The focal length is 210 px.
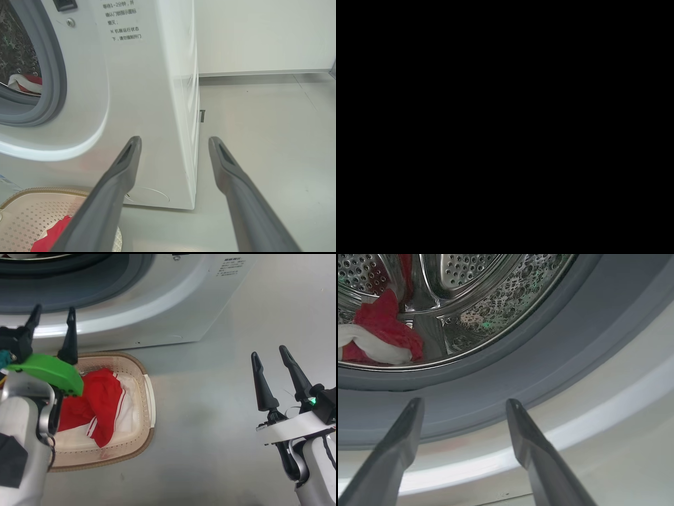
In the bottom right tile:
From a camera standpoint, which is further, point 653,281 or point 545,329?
point 545,329

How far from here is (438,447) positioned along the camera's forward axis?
0.581 ft

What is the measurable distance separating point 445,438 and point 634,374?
163 mm

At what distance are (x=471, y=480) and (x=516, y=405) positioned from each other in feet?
0.517

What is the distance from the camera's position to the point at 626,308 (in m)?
0.120

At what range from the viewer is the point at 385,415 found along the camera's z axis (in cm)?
14.0

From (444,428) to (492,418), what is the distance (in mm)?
38

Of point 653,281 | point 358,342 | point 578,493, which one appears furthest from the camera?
point 358,342

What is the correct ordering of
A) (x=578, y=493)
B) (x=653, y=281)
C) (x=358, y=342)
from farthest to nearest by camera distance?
1. (x=358, y=342)
2. (x=653, y=281)
3. (x=578, y=493)

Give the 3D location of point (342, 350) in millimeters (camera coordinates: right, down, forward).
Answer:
(-138, -26, 151)

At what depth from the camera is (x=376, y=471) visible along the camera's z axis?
58mm

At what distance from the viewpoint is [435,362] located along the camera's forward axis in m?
0.182

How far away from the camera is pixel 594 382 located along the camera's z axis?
177 millimetres

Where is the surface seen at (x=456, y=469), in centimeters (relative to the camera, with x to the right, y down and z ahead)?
(-5.3, 9.7, 20.9)

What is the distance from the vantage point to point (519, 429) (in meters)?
0.085

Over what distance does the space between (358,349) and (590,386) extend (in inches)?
7.83

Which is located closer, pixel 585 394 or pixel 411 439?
pixel 411 439

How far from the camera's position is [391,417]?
141mm

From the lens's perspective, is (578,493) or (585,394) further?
(585,394)

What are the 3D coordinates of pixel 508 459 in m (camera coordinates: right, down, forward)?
(0.002, 0.085, 0.218)

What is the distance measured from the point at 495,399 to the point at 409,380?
0.080 meters

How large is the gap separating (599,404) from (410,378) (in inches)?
6.85

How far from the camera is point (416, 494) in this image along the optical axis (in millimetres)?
196
